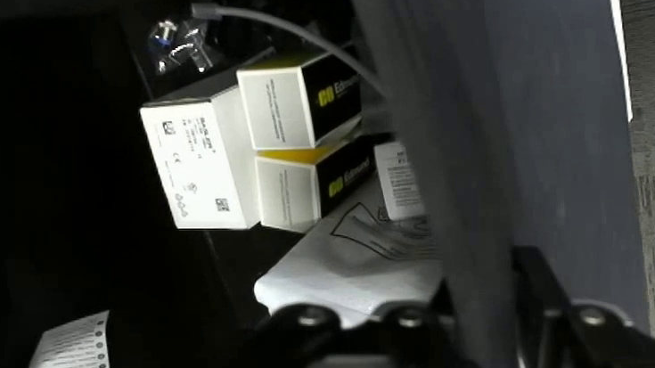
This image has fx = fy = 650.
Depth-wise, point (294, 76) or point (326, 336): which comes first?

Point (326, 336).

depth check: point (629, 328) beyond point (624, 1)?

No.

How far is point (360, 112) from me, looking through this camera?

35.8cm.

